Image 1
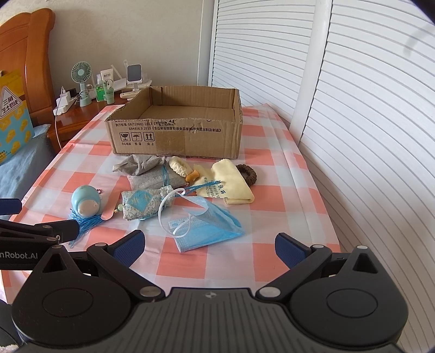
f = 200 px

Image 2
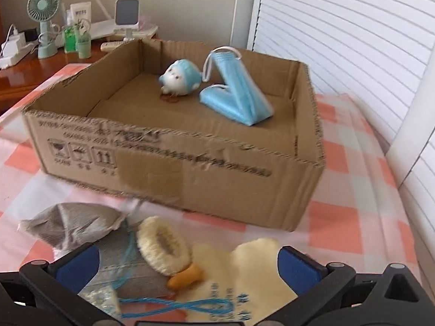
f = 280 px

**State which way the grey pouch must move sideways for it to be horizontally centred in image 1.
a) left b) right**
b

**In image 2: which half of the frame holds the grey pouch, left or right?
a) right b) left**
b

